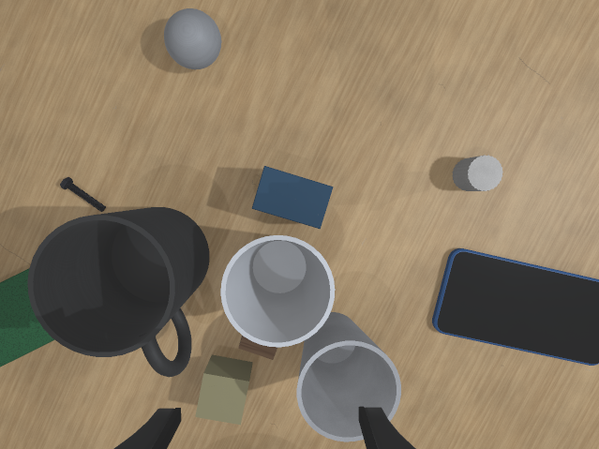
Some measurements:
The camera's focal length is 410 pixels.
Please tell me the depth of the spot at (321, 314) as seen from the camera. 26.5 cm
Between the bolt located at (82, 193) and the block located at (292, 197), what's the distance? 17.3 cm
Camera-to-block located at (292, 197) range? 29.2 cm
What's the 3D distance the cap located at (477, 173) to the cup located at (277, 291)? 18.5 cm
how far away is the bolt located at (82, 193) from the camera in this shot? 32.8 cm
